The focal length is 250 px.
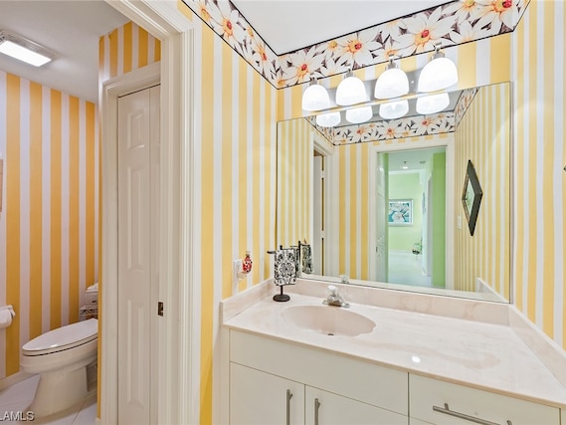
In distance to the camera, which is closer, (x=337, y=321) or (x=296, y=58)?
(x=337, y=321)

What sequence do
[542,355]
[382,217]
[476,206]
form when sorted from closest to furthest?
[542,355], [476,206], [382,217]

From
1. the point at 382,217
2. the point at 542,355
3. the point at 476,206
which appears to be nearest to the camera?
the point at 542,355

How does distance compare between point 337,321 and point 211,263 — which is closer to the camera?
point 211,263

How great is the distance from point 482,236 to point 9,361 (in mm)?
3423

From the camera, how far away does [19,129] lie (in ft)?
6.92

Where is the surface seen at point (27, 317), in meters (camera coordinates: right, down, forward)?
(-2.11, 0.86, 2.14)

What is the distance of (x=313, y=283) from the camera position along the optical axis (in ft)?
5.31

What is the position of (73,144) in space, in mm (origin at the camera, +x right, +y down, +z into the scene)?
(-2000, -645, 2461)

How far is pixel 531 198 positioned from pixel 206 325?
4.70 feet

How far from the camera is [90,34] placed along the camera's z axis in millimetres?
1561

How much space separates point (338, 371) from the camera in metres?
0.96

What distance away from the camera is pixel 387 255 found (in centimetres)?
153

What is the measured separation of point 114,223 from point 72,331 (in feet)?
3.62

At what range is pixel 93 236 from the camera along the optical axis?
8.55 ft

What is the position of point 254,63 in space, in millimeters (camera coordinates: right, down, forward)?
(-168, -880, 1506)

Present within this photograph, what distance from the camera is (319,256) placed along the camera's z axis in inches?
67.2

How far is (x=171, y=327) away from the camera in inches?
42.1

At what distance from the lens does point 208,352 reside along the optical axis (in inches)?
45.4

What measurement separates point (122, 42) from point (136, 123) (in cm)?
46

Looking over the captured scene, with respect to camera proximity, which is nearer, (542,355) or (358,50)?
(542,355)

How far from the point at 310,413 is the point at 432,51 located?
5.96 ft

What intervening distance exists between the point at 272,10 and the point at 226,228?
1163 mm
